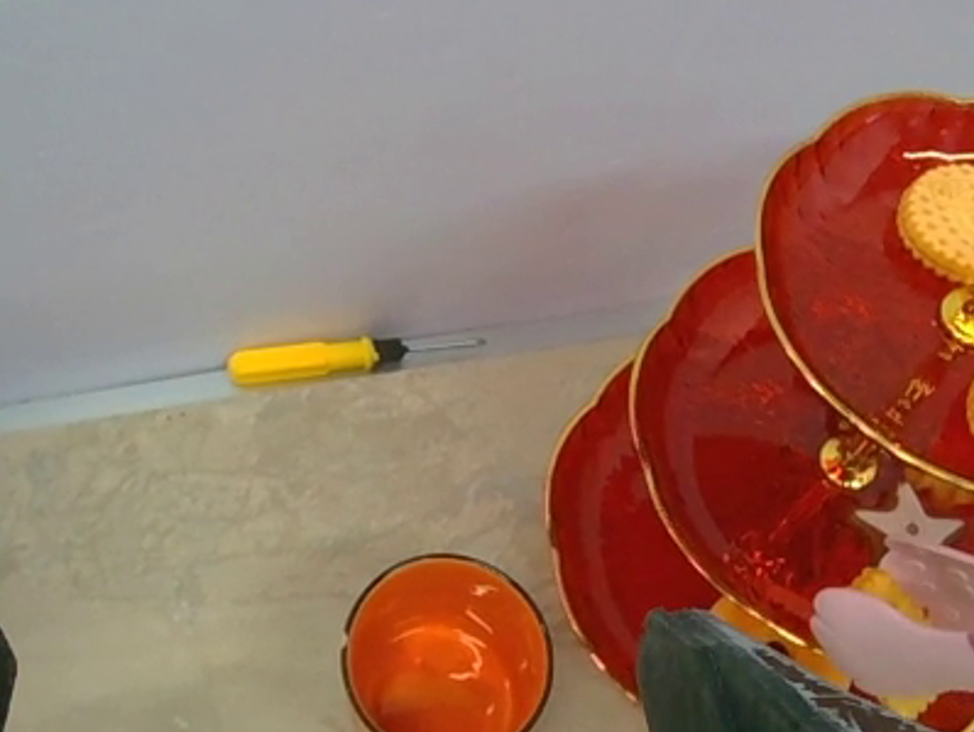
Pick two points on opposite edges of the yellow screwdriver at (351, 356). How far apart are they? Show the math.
Actual size ≈ 14.7 cm
Edge pixels: (228, 370), (483, 342)
Size in the image = √((483 - 228)² + (370 - 342)²) = 257 px
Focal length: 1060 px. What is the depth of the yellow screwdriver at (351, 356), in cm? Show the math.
Distance from the camera = focal length · actual size / size in the image = 1060 · 14.7 / 257 = 60.6 cm
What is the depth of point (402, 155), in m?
0.494
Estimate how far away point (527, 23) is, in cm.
44.4
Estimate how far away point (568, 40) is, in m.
0.457
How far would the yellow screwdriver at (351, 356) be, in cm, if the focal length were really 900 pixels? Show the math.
Distance from the camera = focal length · actual size / size in the image = 900 · 14.7 / 257 = 51.5 cm
